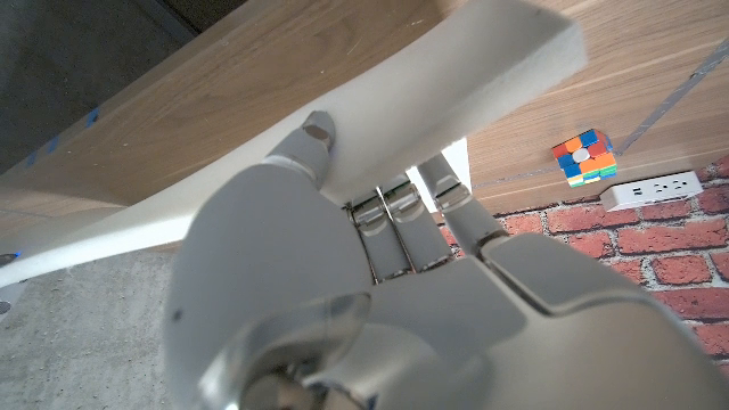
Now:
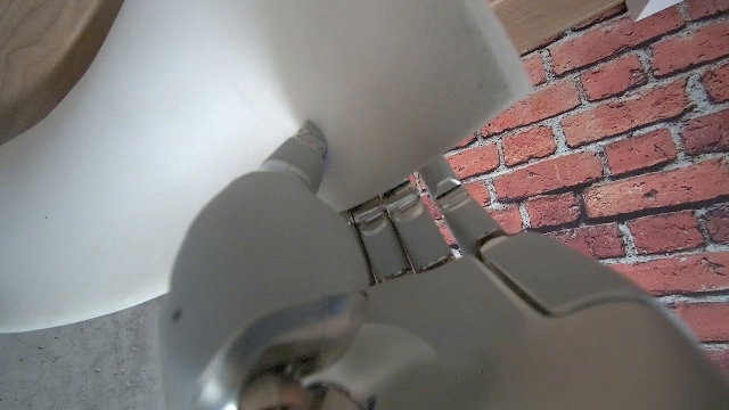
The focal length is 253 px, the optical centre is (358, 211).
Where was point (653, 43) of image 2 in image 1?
[618, 228]
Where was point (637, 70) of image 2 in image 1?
[608, 244]
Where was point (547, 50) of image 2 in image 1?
[544, 212]
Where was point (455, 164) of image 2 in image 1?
hidden
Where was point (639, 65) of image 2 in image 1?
[609, 241]
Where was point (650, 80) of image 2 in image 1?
[617, 254]
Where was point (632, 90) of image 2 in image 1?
[605, 258]
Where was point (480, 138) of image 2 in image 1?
hidden
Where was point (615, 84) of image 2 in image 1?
[593, 251]
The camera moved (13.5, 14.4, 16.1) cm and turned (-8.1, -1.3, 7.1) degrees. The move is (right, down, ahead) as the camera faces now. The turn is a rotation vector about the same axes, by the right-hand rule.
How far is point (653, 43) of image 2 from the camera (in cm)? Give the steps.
Match in image 1: (618, 228)
Lens distortion: small, but non-square pixels can throw off triangulation
Depth: about 45.2 cm
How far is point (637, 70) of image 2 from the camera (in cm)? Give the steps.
Match in image 1: (608, 244)
Lens distortion: small, but non-square pixels can throw off triangulation
Depth: about 45.9 cm
